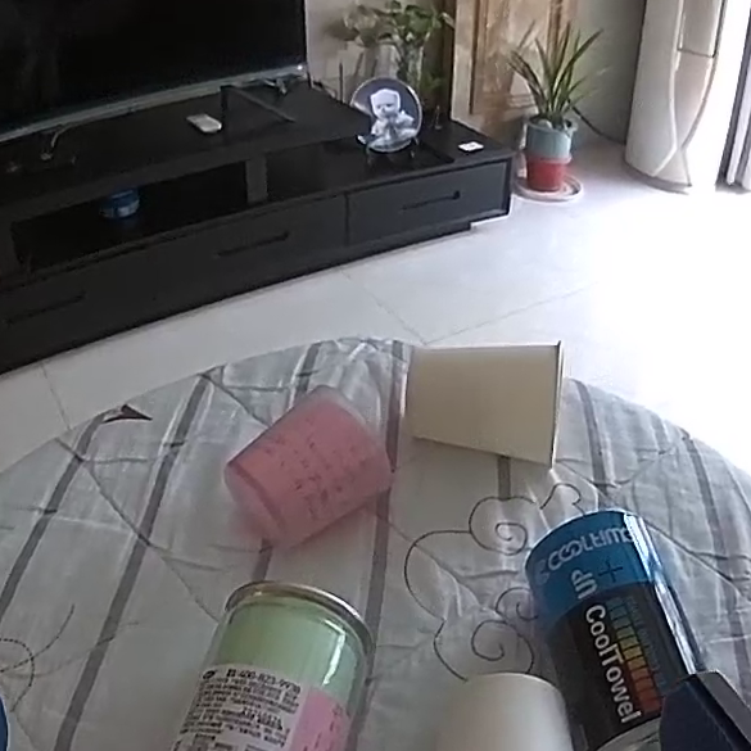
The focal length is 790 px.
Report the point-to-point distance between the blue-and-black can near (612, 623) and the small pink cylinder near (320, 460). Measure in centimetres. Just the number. 16.5
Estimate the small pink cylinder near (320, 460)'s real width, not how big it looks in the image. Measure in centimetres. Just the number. 7.8
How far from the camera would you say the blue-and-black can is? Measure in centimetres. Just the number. 31.4
